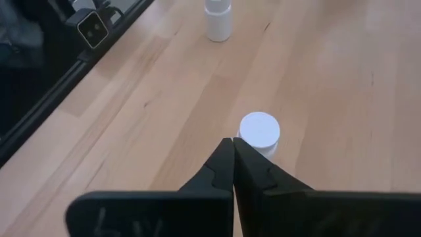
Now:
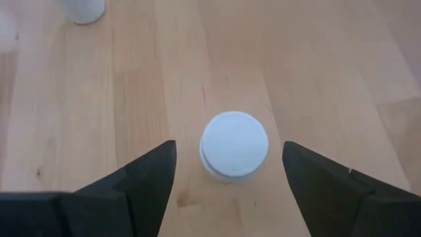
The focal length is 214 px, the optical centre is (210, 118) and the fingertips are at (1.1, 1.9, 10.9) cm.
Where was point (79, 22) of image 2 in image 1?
[211, 39]
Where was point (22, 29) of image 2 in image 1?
[180, 30]
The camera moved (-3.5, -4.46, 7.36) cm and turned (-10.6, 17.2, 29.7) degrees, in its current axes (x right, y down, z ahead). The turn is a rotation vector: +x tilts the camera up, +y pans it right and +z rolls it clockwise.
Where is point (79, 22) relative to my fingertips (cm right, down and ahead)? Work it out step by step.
In image 1: (211, 39)
Lens distortion: small
Without the rotation = (211, 39) rotated by (10.6, -17.2, -29.7) degrees = (86, 13)
Disparity in y = 13 - 22 = -9 px, too small to triangulate
Depth by eye ≈ 21.4 cm
Right of the camera = (x - centre x) × depth / focal length = (79 - 210) × 21.4 / 214 = -13.1 cm
Down from the camera = (y - centre y) × depth / focal length = (22 - 118) × 21.4 / 214 = -9.6 cm
From the fingertips = (right, down, depth) - fingertips = (-13.1, -9.6, 21.4) - (1.1, 1.9, 10.9) = (-14.2, -11.5, 10.5) cm
Between the fingers? no
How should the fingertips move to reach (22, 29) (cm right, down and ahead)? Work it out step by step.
In image 1: (180, 30)
Lens distortion: small, but the shift is too small to rely on once the turn is undone
Depth by eye ≈ 22.0 cm
Right of the camera ≈ -19.5 cm
Down from the camera ≈ -9.3 cm
From the fingertips = (right, down, depth) - fingertips = (-19.5, -9.3, 22.0) - (1.1, 1.9, 10.9) = (-20.6, -11.2, 11.1) cm
Between the fingers? no
